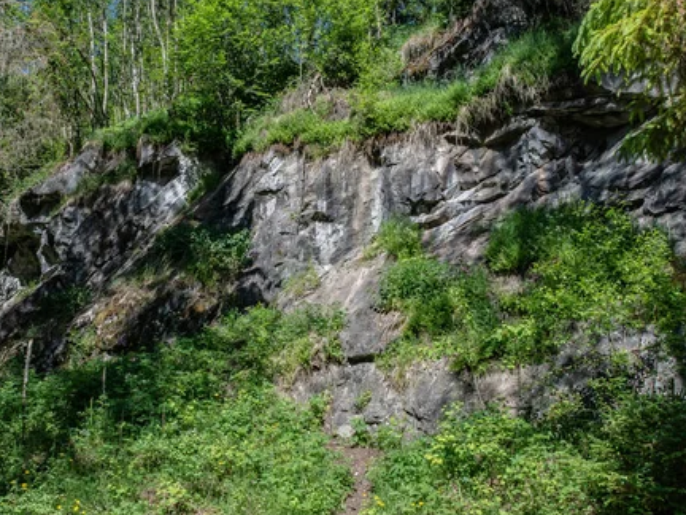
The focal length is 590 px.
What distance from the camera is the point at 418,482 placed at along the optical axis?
19.5ft

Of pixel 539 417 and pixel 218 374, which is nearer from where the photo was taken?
pixel 539 417

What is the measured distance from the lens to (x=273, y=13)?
14.9 m

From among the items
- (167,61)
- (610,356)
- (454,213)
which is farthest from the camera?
(167,61)

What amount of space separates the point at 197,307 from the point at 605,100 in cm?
771

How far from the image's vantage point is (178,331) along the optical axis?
11014 millimetres

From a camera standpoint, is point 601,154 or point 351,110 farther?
point 351,110

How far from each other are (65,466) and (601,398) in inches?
236

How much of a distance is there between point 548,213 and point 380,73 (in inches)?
229

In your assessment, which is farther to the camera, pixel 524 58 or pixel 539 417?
pixel 524 58

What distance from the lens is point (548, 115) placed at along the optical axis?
987cm

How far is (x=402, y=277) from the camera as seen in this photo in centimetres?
884

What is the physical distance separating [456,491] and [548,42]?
7822 mm

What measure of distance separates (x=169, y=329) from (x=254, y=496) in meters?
5.75

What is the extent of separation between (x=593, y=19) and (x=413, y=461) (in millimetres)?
4499

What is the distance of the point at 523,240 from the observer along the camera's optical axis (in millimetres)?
8371

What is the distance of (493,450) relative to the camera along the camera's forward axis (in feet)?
18.8

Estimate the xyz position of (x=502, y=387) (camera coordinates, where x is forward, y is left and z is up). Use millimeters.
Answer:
(6887, -1808, -1477)

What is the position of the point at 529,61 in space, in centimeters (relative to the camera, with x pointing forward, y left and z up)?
(1013, -307, 324)

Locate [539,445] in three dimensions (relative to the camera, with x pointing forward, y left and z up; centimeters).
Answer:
(571, -184, -178)

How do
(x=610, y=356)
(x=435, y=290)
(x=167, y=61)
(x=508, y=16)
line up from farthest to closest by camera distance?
(x=167, y=61)
(x=508, y=16)
(x=435, y=290)
(x=610, y=356)

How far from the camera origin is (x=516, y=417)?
644 centimetres

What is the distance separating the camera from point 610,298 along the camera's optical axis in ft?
22.6
